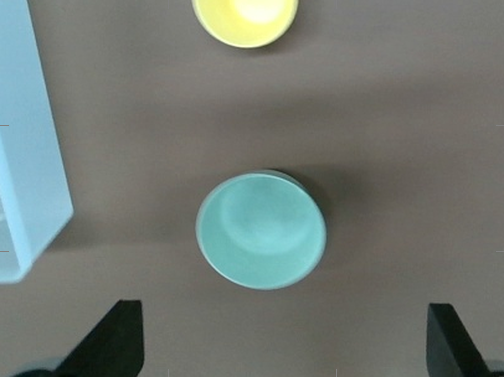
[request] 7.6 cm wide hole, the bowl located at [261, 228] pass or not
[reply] No
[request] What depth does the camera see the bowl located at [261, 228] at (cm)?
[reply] About 47.8 cm
